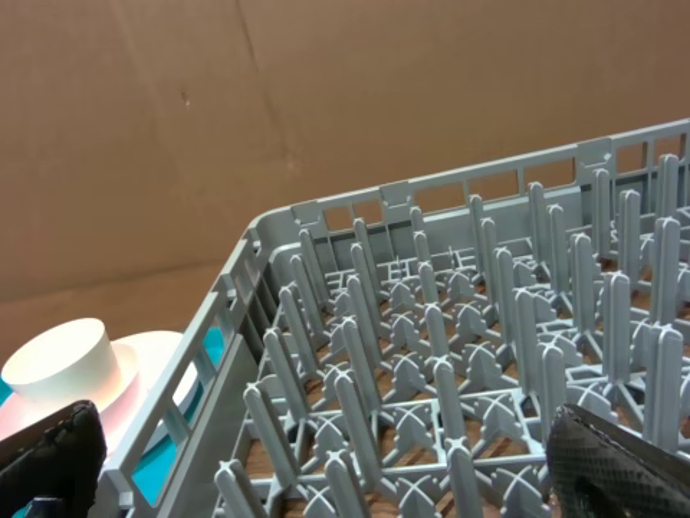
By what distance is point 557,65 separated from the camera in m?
0.514

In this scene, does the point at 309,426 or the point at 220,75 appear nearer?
the point at 309,426

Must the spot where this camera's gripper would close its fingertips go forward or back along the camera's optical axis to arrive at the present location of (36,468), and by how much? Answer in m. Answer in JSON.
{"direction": "back", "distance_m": 0.022}

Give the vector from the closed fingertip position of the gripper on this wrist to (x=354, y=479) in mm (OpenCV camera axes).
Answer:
(9, 64, 114)

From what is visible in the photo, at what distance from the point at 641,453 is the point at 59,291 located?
2.793 ft

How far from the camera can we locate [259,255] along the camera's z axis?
458mm

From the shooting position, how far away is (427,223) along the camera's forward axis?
0.477 metres

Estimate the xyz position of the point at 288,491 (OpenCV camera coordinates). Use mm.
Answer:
(-35, 142, 284)

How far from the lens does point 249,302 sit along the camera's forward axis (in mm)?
413

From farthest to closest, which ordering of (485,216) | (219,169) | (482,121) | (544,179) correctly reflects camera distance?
(219,169)
(482,121)
(544,179)
(485,216)

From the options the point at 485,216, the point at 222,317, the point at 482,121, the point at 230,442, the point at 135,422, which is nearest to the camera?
the point at 135,422

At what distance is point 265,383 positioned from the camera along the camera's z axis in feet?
1.166

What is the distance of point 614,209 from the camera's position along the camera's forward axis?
447 mm

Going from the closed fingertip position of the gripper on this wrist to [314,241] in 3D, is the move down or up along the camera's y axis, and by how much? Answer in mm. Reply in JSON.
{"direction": "up", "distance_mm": 54}

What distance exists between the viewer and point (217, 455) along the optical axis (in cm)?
30.4

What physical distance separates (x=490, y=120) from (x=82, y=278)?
646 mm

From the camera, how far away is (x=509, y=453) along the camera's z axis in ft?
0.916

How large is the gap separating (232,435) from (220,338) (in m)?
0.085

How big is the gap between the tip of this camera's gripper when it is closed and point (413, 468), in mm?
197

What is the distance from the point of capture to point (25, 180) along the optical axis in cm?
65.5

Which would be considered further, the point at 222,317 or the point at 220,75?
the point at 220,75

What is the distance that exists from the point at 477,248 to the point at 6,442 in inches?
16.60

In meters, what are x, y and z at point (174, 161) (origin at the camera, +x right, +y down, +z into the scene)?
(-0.228, -0.130, 0.613)

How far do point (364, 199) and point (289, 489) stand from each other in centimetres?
28.4

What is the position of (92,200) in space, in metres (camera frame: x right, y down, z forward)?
(-0.367, -0.085, 0.658)

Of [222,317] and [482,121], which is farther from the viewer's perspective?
[482,121]

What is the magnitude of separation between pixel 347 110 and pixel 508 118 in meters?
0.187
